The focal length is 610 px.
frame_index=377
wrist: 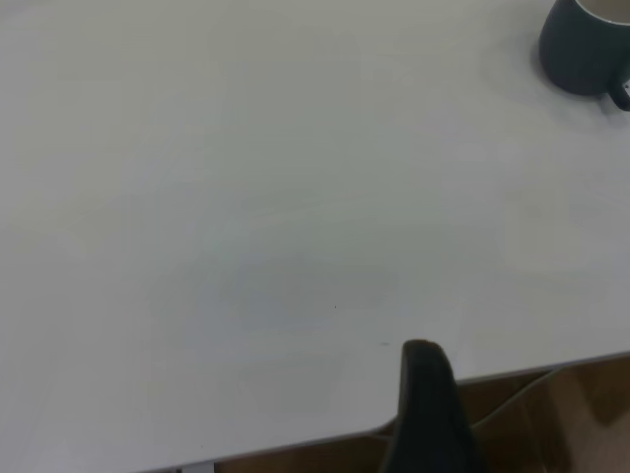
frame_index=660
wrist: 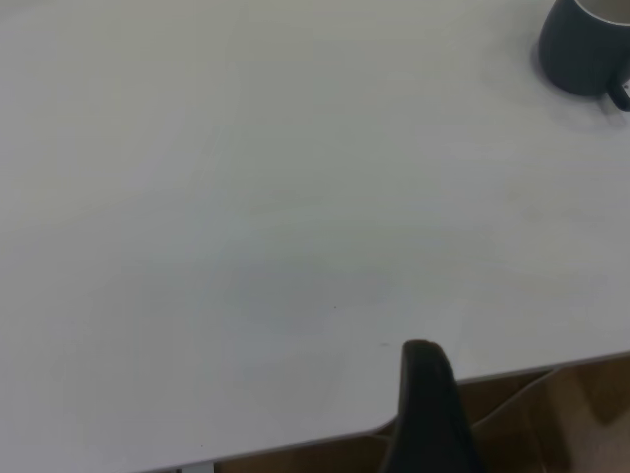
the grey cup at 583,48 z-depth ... 53.0 cm.
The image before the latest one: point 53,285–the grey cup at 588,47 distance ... 48.6 cm.
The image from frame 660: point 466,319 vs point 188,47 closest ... Point 466,319.
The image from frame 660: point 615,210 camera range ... 51.6 cm.
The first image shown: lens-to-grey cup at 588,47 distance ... 52.6 cm.
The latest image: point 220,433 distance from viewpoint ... 44.0 cm.
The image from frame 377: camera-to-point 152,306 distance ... 48.6 cm.
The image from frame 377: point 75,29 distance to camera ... 62.3 cm.
